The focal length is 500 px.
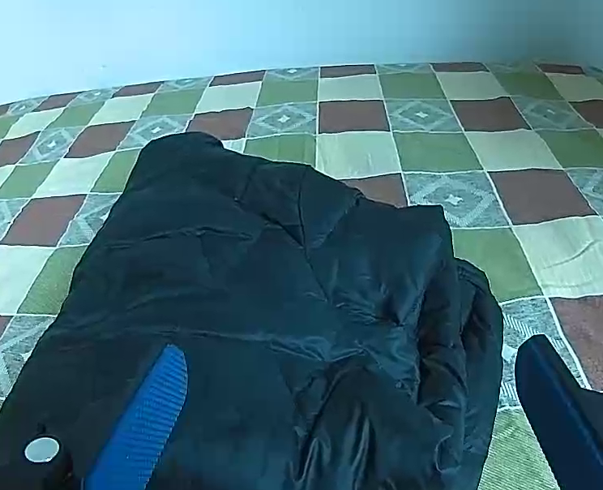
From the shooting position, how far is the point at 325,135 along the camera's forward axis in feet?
2.135

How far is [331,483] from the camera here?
0.628 feet

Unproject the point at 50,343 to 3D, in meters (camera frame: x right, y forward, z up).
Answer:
(-0.150, 0.264, -0.060)

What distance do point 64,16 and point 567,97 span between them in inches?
39.43

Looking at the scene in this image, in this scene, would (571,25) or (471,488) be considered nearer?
(471,488)

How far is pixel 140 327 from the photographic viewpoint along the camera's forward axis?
25.3 centimetres

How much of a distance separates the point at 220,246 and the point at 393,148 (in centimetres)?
35.5

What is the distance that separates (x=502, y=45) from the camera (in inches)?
31.92

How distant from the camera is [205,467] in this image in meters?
0.198

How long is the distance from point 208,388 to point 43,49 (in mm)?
1024

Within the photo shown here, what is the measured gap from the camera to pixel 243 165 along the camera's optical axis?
0.389 metres

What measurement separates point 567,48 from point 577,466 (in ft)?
3.097

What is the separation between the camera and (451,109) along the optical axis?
67.9 centimetres

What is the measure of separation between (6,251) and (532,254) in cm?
57.7

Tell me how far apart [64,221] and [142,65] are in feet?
1.663

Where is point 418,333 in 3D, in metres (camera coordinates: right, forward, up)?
(0.069, 0.284, -0.053)

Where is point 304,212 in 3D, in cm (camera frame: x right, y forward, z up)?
(0.2, 33.9, 2.3)

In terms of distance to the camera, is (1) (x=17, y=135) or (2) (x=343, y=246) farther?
(1) (x=17, y=135)

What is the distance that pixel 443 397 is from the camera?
242 millimetres

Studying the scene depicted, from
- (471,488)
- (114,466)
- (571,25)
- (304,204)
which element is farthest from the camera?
(571,25)

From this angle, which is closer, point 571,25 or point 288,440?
point 288,440

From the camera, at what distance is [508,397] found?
11.99 inches

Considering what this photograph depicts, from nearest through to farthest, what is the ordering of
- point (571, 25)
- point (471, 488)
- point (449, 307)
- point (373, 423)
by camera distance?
point (373, 423) → point (471, 488) → point (449, 307) → point (571, 25)
